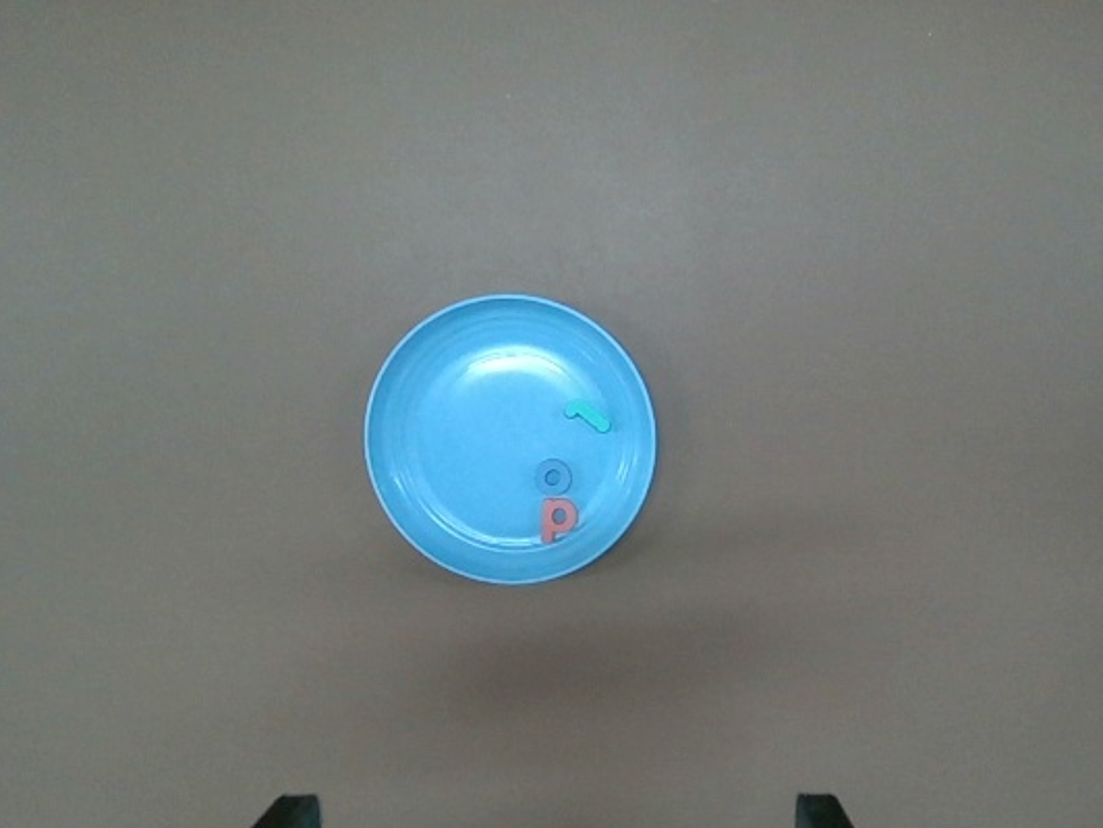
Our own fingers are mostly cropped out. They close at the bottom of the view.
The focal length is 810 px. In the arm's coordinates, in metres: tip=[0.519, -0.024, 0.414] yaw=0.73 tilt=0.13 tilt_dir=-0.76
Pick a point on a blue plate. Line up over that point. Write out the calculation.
Blue plate: at (511, 424)
Spot straight below the gripper: (591, 466)
Offset right in the picture: about -0.056 m
Offset up in the picture: about 0.031 m
Picture right, in the arm's axes = (cos(yaw), sin(yaw)) = (cos(0.73), sin(0.73)) = (0.745, 0.667)
Picture up, in the arm's axes = (-sin(yaw), cos(yaw)) = (-0.667, 0.745)
Move = offset right * picture right + offset up * picture up = -0.056 * (0.745, 0.667) + 0.031 * (-0.667, 0.745) = (-0.062, -0.014) m
New position = tip + move = (0.519, -0.024) + (-0.062, -0.014) = (0.457, -0.038) m
Length of the move = sqrt((-0.062)^2 + (-0.014)^2) = 0.064 m
Lined up before the move (within 0.02 m)? 0.064 >= 0.02, so no
